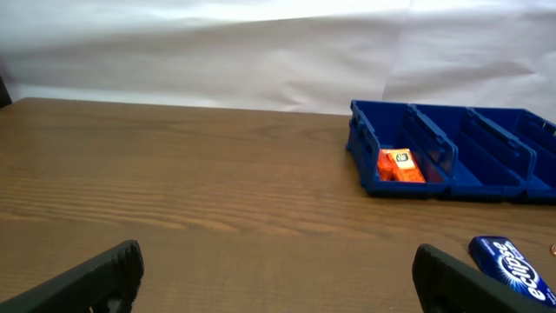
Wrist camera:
Q: Which is nearest the camera out of the loose tin near [512, 266] and the point at [432, 116]?
A: loose tin near [512, 266]
Q: Checking: how far is the tray near [360, 149] from my camera right now, in cm? Leave out the unit.
A: 41.3
Q: Pick the farther one: the point at [113, 16] or the point at [233, 194].
A: point at [113, 16]
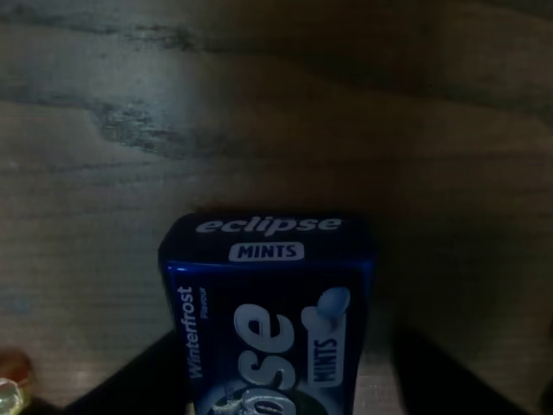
Q: Which is nearest the camera out of the blue mint box near [267, 317] and the point at [14, 273]?
A: blue mint box near [267, 317]
Q: Checking: how far is the point at [433, 229] from my camera right now, in cm? Leave out the unit.
A: 8.6
Q: Pick the farther one: the point at [38, 136] or the point at [15, 342].
A: point at [15, 342]
